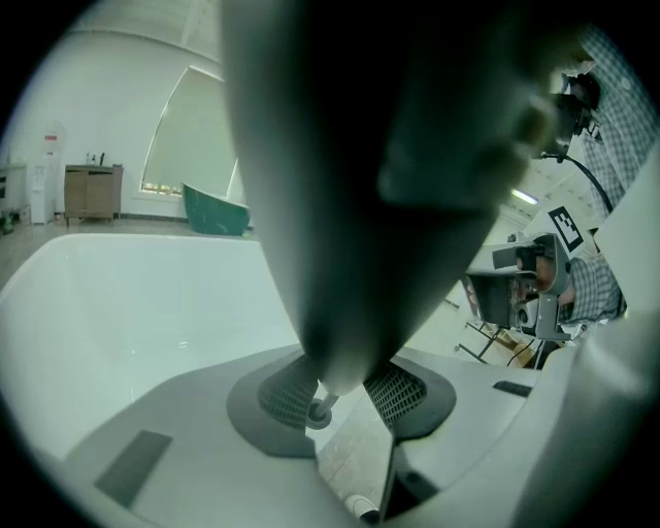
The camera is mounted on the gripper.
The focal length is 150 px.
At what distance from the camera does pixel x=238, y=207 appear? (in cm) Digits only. 220.4
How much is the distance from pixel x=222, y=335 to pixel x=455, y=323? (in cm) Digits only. 322.9
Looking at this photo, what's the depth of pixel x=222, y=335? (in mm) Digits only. 603
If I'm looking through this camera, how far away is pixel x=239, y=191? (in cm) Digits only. 270.8
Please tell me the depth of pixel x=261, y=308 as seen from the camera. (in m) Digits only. 0.760
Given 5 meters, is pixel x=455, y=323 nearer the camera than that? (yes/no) yes
